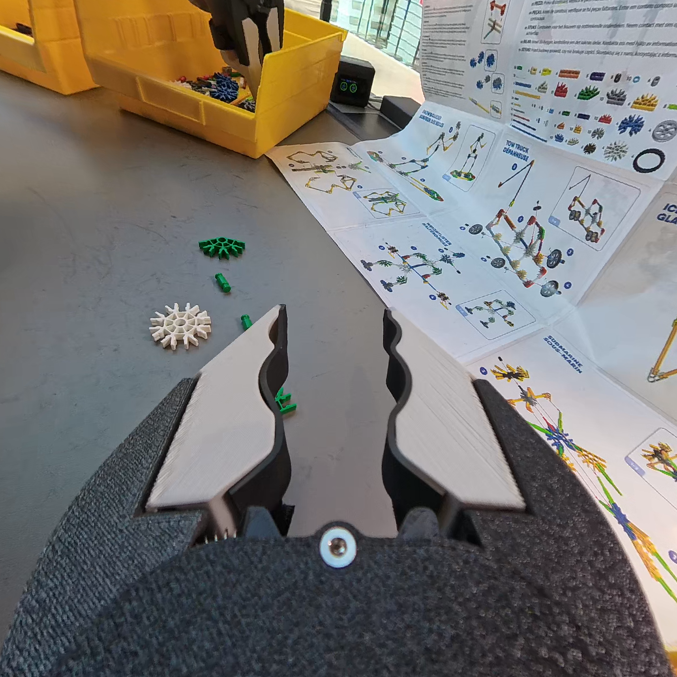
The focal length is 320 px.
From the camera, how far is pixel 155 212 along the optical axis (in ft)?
0.955

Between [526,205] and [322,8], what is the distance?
11.060 ft

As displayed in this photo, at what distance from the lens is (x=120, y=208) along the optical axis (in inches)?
11.24

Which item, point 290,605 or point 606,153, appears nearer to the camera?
point 290,605

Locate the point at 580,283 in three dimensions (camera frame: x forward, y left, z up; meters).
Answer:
(0.300, -0.227, 0.052)

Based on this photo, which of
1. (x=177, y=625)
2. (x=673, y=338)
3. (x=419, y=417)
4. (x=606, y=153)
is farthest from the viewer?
(x=606, y=153)

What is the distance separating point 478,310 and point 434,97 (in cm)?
35.3

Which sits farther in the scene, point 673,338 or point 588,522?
point 673,338

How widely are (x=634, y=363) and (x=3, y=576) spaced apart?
411 millimetres

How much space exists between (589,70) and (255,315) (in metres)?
0.334

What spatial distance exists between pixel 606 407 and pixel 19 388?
1.309ft

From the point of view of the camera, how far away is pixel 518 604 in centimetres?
4.5

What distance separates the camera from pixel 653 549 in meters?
0.190

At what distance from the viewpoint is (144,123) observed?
15.41 inches

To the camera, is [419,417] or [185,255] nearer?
[419,417]

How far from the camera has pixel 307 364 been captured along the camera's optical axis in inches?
8.78

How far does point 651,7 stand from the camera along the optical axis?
0.726ft

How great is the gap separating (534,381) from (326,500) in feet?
0.638

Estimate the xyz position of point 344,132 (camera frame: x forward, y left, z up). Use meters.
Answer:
(0.511, -0.009, 0.326)

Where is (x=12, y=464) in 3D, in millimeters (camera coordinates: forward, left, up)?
(152, 157, -61)

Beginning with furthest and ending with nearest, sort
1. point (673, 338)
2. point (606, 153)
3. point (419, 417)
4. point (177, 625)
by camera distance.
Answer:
point (606, 153) > point (673, 338) > point (419, 417) > point (177, 625)

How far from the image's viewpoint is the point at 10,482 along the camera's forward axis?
0.483ft

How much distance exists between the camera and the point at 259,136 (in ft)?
1.201
